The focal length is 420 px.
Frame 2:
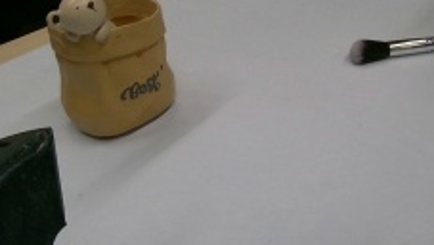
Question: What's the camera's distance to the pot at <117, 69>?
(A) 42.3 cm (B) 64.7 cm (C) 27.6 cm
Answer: C

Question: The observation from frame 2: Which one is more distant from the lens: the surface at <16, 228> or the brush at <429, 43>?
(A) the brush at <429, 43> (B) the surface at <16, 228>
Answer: A

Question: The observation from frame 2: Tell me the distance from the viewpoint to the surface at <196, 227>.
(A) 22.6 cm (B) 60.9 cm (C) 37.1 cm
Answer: A

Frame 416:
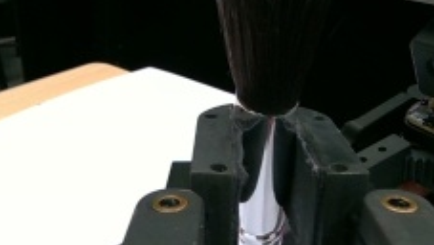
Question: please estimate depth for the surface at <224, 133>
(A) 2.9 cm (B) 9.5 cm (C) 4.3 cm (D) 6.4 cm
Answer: B

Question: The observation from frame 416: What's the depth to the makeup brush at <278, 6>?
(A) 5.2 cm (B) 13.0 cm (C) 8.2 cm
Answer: C

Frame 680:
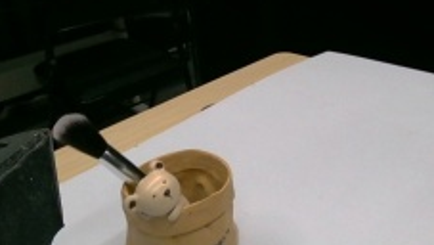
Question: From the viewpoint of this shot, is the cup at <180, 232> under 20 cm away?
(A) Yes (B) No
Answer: B

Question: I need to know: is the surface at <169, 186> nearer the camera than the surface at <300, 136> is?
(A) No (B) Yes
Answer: B

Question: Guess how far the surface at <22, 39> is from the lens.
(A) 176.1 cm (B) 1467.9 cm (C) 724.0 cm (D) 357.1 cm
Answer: A

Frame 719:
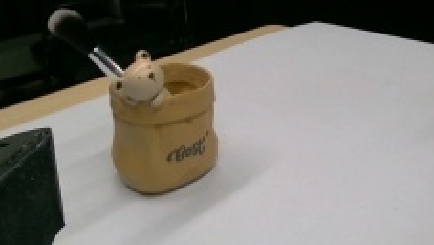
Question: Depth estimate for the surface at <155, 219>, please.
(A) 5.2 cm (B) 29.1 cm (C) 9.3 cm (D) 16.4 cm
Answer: B

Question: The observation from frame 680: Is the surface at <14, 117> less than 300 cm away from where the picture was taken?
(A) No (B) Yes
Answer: B

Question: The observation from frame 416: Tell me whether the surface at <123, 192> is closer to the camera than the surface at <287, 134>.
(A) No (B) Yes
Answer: A

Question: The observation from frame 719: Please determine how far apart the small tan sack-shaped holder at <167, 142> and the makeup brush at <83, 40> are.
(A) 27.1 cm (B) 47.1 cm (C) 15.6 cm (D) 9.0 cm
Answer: D

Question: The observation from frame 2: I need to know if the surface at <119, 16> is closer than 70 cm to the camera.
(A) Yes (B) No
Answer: A

